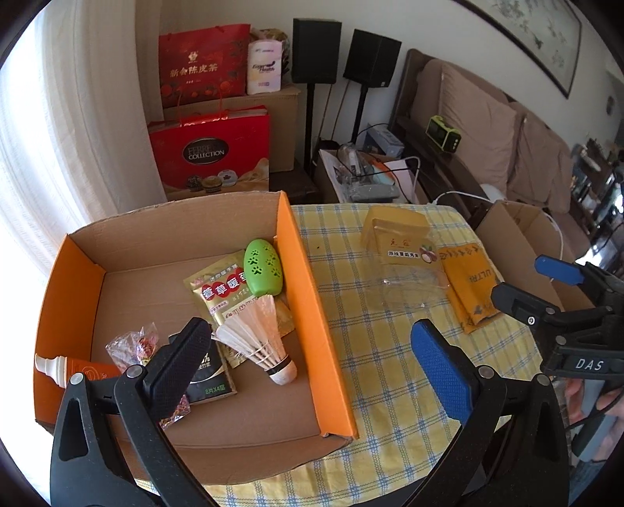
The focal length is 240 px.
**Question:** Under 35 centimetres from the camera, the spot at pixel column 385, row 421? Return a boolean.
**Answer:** True

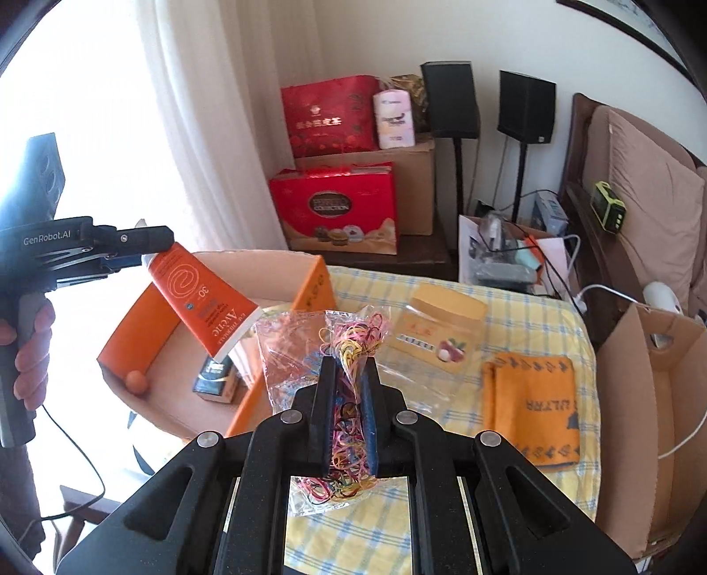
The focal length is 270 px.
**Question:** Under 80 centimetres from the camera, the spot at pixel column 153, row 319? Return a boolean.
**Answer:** True

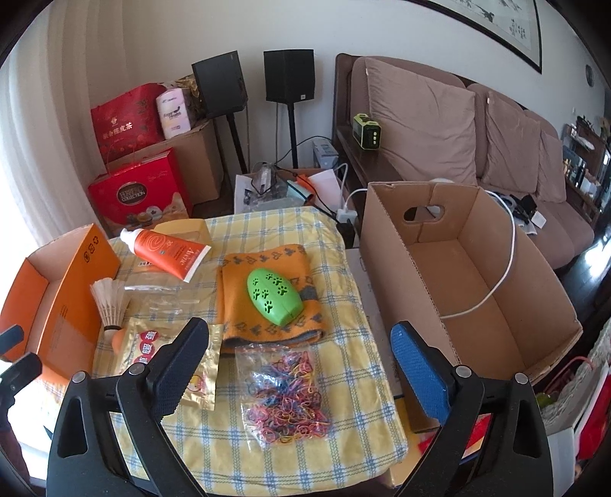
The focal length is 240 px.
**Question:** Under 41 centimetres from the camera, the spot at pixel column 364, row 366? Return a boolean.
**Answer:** True

